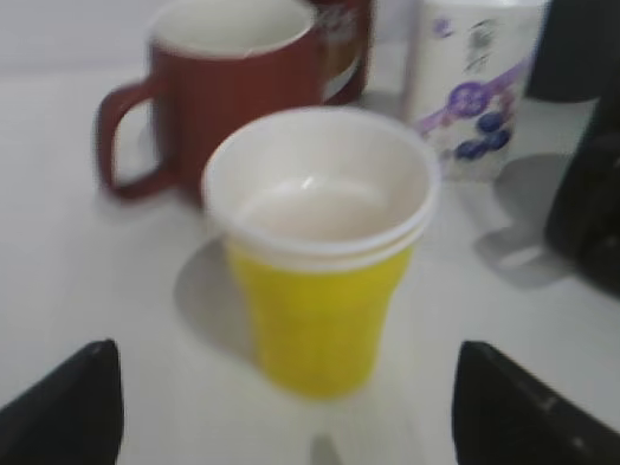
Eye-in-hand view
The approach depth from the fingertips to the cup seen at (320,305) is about 5 cm.
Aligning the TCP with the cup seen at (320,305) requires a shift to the right.
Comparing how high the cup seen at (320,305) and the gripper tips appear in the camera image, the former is higher.
